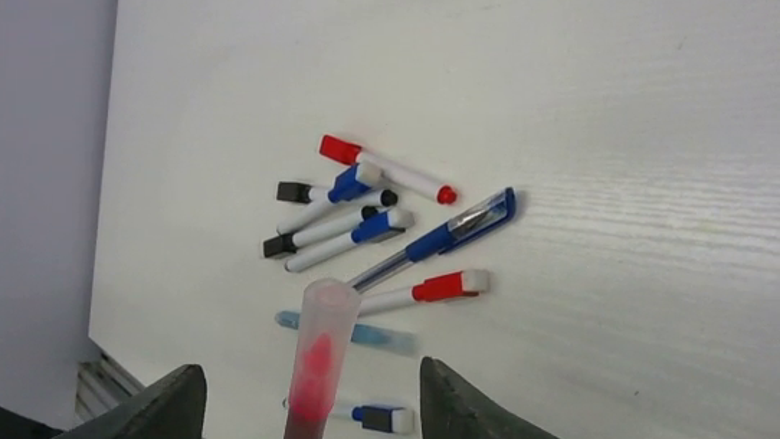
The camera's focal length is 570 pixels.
Projected onto the approach axis, the distance from the fingertips to the red cap at x=333, y=147 comes to 0.21 meters.
Along the gripper's pointing direction, the pale blue highlighter lies ahead of the fingertips by 0.10 meters.
In the left-right direction, the pale blue highlighter is displaced from the claw by 0.04 meters to the right.
Relative to the camera, the pinkish translucent pen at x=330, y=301 sits at a depth of 0.13 meters.
